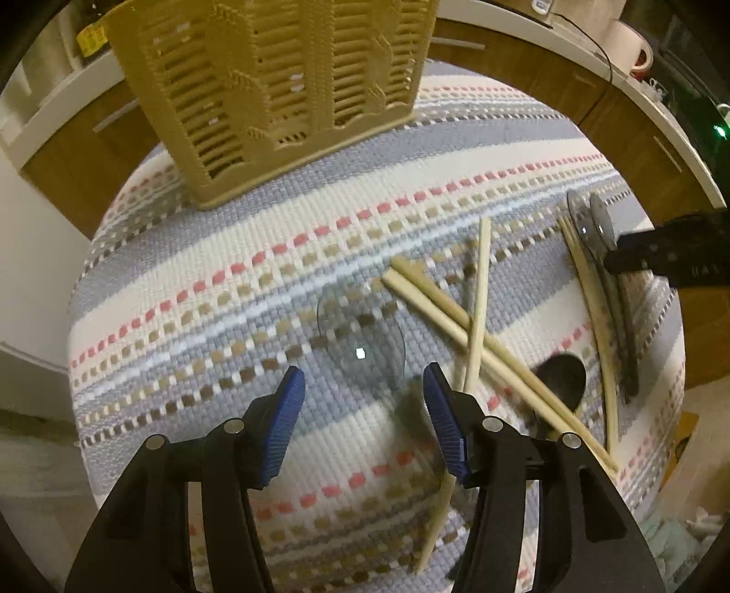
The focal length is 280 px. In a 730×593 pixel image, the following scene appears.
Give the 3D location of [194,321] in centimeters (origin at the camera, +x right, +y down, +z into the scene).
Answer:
(-9.2, 1.0, 13.1)

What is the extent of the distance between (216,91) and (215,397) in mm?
149

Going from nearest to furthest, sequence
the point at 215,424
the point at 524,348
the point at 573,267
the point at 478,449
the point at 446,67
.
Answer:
the point at 478,449 → the point at 215,424 → the point at 524,348 → the point at 573,267 → the point at 446,67

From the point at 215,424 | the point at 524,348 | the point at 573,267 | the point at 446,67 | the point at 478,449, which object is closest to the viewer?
the point at 478,449

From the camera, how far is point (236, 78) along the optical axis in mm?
89

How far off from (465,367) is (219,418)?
12.6 cm

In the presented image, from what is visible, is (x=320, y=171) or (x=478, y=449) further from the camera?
(x=320, y=171)

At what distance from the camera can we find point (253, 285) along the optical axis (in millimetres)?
139

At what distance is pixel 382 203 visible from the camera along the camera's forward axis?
16.1cm

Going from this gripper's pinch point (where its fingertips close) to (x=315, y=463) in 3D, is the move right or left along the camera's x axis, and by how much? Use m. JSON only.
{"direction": "left", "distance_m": 0.023}

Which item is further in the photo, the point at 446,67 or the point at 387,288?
the point at 446,67

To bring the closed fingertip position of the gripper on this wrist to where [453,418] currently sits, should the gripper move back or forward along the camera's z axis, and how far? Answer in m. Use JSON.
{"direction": "back", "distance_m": 0.049}

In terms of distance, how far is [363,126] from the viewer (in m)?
0.171

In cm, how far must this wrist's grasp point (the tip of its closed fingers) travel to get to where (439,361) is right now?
3.7

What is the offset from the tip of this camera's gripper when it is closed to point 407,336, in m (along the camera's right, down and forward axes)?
(0.021, -0.018, 0.006)

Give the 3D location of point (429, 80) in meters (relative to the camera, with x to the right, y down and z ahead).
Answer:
(0.068, -0.234, 0.222)

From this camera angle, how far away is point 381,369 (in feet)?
0.427

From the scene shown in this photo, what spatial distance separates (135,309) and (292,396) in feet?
0.395

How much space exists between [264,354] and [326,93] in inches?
5.80

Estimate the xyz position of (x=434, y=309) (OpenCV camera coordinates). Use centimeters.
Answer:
(3.4, 0.3, 13.5)

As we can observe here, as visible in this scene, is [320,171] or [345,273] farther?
[320,171]

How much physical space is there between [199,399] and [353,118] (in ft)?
0.635

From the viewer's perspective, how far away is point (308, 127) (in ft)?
0.473

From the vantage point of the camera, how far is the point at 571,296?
151 millimetres

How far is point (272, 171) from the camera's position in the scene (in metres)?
0.159

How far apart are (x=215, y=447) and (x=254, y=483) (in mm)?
16

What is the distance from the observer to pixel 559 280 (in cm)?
15.4
